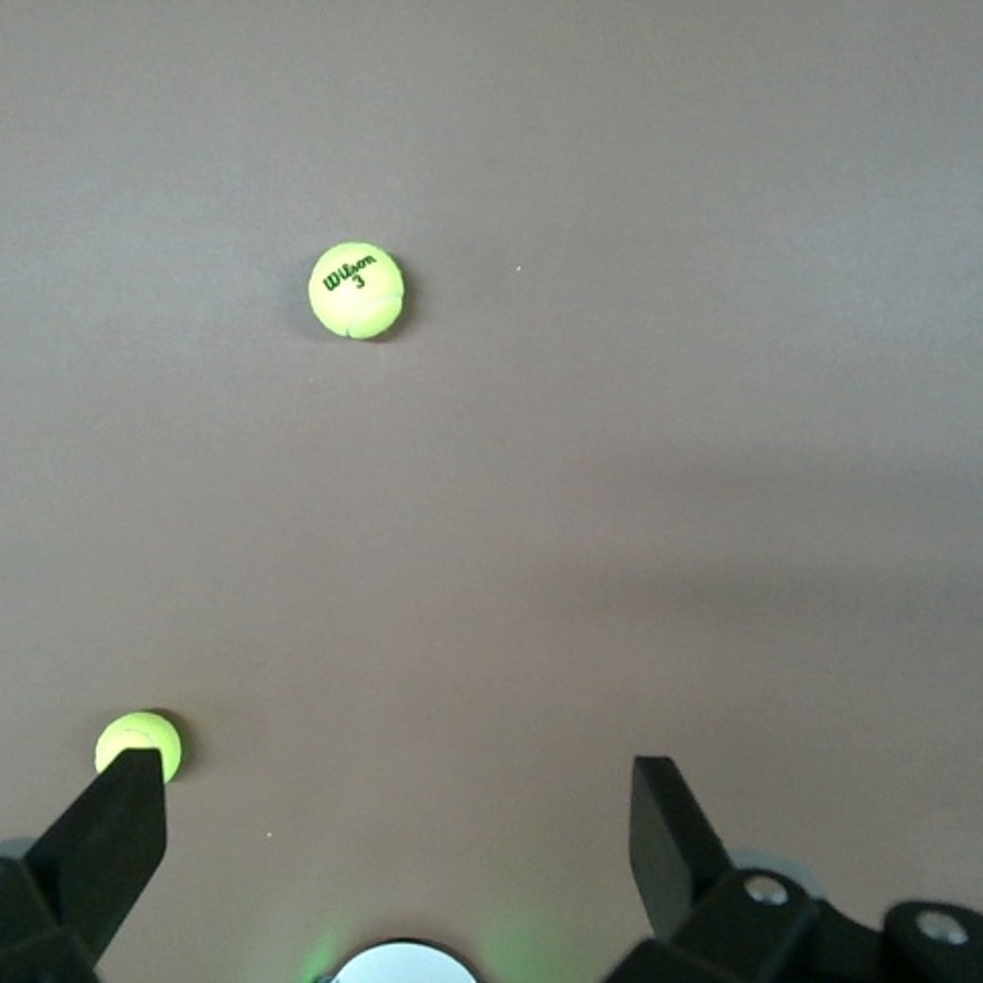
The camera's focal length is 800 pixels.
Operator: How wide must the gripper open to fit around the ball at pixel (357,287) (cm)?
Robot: 6.7 centimetres
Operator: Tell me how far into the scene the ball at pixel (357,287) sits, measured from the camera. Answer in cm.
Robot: 56.0 centimetres
